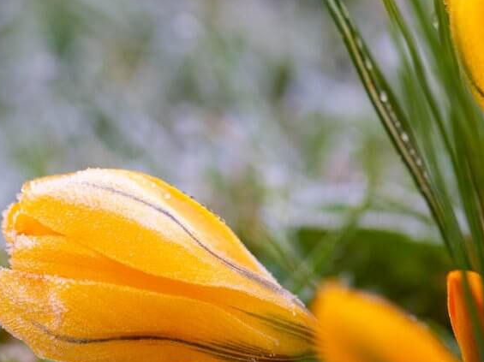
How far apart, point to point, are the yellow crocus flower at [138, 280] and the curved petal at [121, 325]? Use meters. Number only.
0.005
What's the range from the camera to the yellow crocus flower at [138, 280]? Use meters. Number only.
0.138
